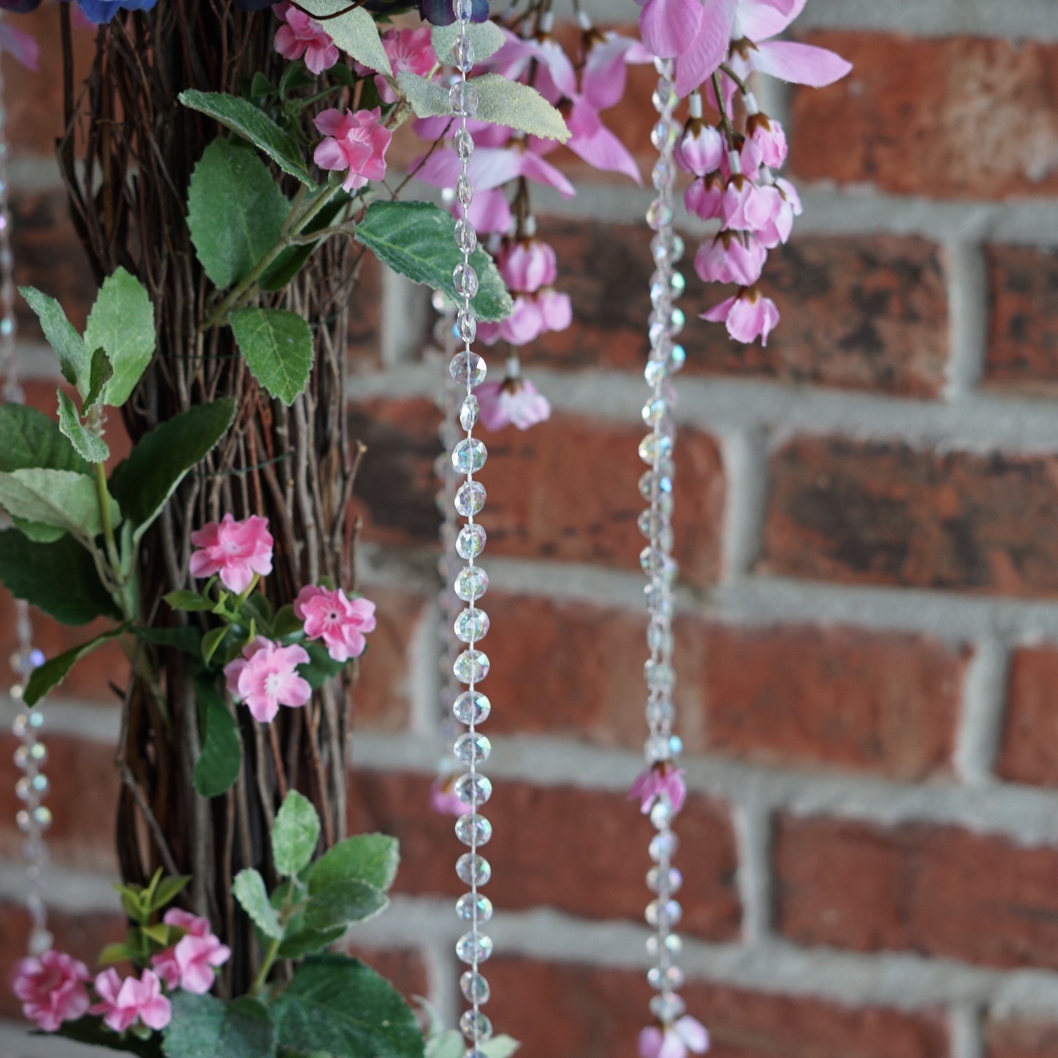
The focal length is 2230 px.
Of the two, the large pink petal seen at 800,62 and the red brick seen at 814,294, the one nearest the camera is the large pink petal.
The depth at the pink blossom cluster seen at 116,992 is 76 cm.
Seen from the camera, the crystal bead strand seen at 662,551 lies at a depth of 82 cm.
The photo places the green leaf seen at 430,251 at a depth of 70 cm.
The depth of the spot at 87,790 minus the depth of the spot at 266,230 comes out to 41 cm.
